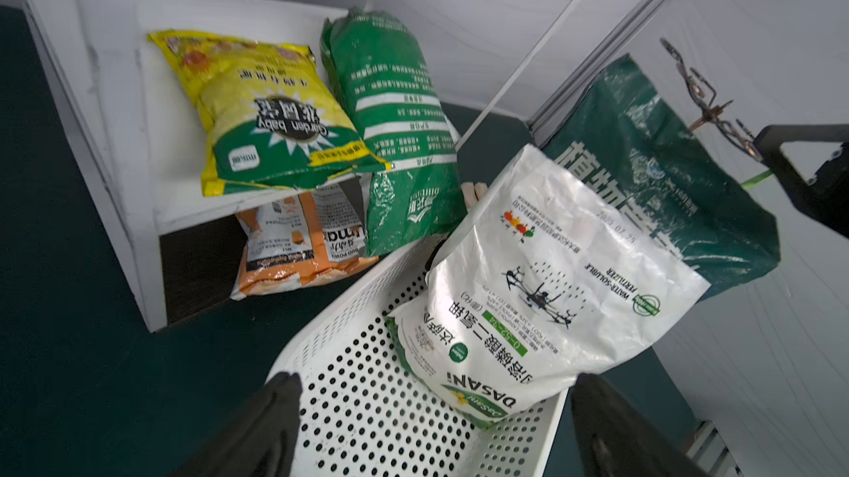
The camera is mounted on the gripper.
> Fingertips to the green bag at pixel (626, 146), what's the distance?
275 mm
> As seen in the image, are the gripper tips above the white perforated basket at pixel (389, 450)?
yes
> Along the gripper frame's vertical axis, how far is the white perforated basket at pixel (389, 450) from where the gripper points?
down: 266 mm
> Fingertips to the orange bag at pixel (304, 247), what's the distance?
251 mm
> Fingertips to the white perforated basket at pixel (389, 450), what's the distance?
299 mm
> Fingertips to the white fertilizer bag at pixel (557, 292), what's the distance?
213 mm
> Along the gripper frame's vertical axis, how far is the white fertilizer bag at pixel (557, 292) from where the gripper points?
down: 100 mm
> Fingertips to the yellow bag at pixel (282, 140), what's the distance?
164 mm
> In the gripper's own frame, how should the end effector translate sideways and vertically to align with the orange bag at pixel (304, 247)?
left: 126 mm; down: 85 mm
